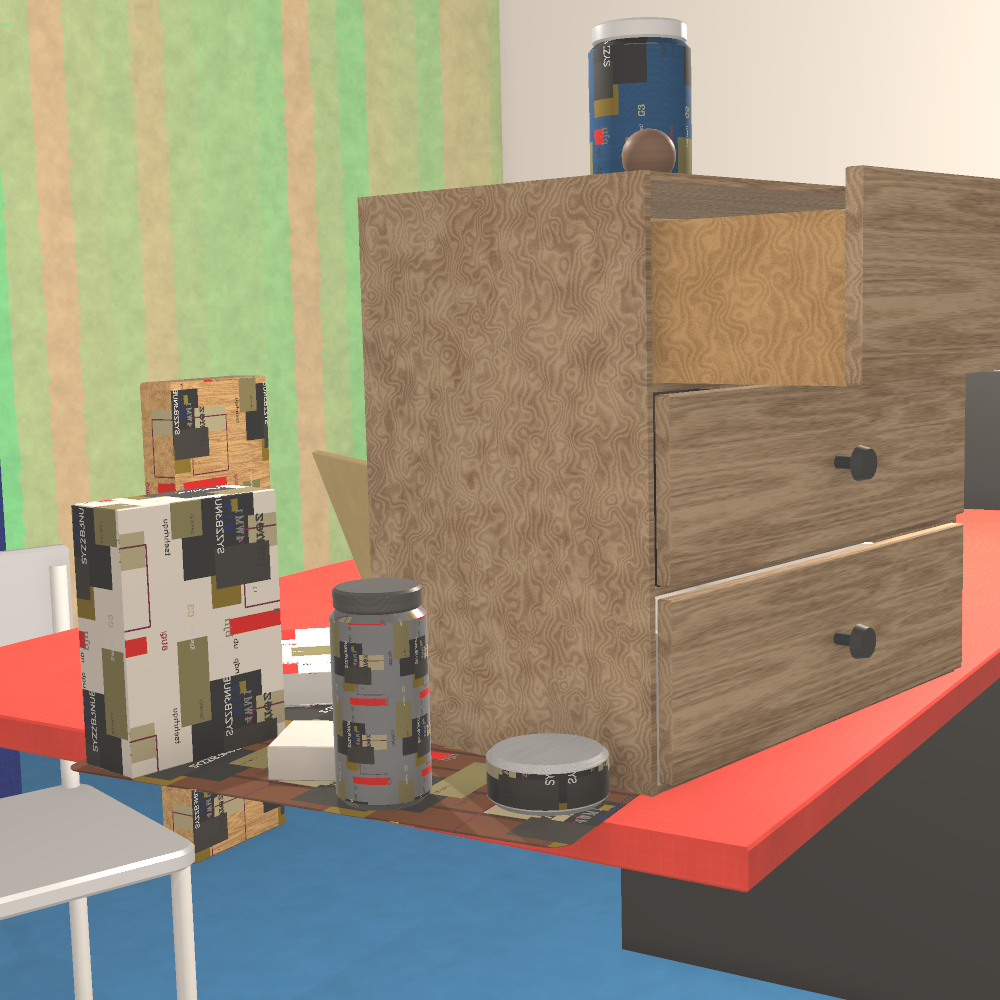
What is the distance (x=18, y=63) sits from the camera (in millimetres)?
4394

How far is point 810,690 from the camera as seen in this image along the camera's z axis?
1185 mm

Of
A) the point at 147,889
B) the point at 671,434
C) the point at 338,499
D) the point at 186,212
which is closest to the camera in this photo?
the point at 671,434

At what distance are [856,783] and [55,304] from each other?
3.822m

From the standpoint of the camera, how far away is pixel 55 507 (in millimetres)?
4574

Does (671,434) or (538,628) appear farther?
(538,628)

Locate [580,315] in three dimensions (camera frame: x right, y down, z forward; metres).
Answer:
(0.055, -0.127, 1.056)

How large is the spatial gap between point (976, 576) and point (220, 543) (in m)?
1.048

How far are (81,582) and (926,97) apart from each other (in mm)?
3473

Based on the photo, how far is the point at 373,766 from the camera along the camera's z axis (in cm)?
103.6

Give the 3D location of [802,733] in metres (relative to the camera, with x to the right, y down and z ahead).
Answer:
(0.238, 0.183, 1.204)

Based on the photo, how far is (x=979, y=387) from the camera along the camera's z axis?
2411 millimetres

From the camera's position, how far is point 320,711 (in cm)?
130.8

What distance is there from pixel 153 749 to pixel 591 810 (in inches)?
13.31

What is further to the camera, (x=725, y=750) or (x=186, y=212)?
(x=186, y=212)

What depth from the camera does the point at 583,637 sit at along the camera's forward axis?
42.77 inches

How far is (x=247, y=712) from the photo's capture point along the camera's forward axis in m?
1.206
